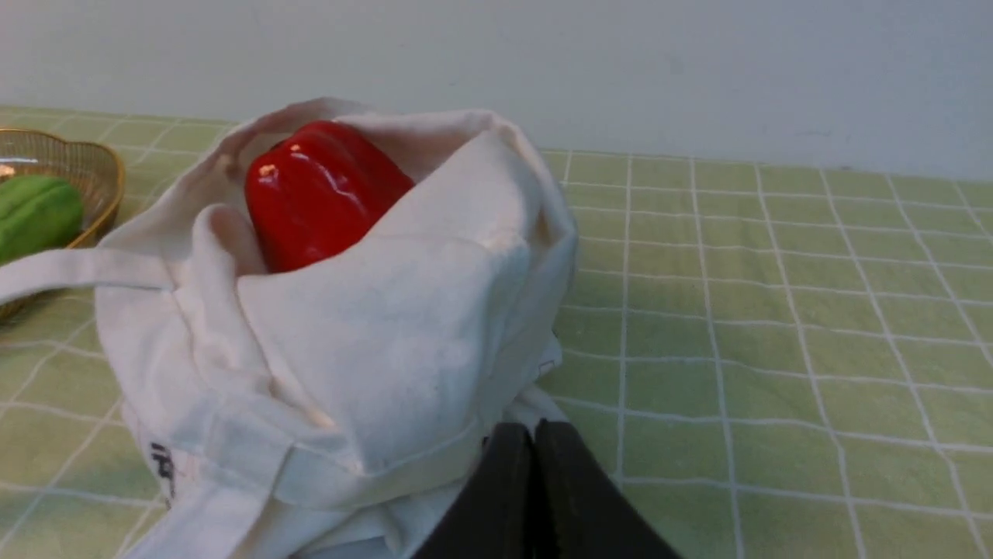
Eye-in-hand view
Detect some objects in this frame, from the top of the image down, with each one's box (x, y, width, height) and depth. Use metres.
1. white cloth bag: [0, 99, 577, 460], 0.202 m
2. red bell pepper: [245, 121, 168, 152], 0.314 m
3. woven basket: [0, 128, 125, 193], 0.468 m
4. green vegetable: [0, 175, 85, 90], 0.416 m

